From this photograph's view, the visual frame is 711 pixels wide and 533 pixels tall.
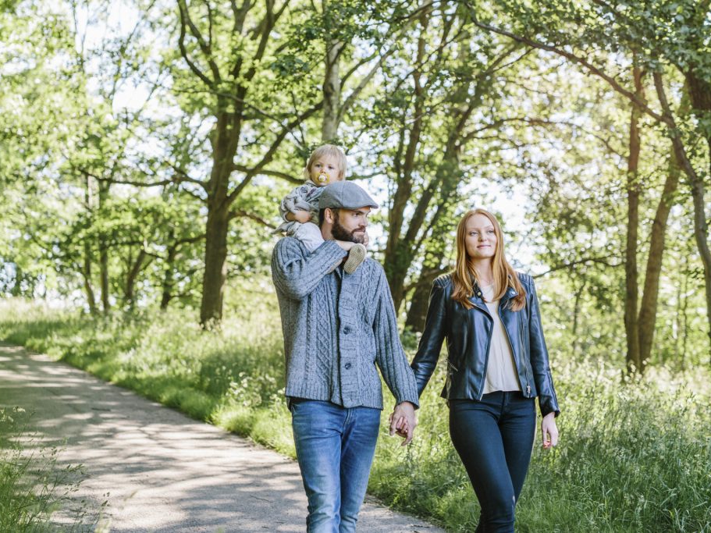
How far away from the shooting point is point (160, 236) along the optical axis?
105 feet

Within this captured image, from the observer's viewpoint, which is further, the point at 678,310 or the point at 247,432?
the point at 678,310

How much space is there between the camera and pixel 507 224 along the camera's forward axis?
21376mm

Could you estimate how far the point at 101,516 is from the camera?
5720mm

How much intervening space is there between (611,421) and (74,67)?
772 inches

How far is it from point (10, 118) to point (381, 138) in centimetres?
1243

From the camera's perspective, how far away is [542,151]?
775 inches

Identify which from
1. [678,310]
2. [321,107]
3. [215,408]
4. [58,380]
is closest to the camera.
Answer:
[215,408]

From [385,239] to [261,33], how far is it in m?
6.57

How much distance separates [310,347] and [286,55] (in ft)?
27.1

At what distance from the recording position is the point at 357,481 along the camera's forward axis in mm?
3659

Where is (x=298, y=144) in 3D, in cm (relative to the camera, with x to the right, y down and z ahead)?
(-119, -254, 1697)

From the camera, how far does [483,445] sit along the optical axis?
413cm

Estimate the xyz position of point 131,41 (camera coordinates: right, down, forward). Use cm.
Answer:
(-697, -699, 2535)

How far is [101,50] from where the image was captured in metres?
23.5

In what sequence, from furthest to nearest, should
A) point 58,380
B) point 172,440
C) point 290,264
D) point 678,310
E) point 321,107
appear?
point 678,310 > point 321,107 > point 58,380 > point 172,440 > point 290,264

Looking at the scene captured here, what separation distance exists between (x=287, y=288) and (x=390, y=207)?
43.9ft

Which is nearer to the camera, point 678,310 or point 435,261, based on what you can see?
point 435,261

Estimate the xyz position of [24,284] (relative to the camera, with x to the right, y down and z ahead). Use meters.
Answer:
(-17.46, 0.95, 43.10)

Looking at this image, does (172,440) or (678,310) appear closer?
(172,440)

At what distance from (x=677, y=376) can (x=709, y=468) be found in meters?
7.62

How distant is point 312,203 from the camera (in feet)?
12.7

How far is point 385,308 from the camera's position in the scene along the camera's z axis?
3.86 m
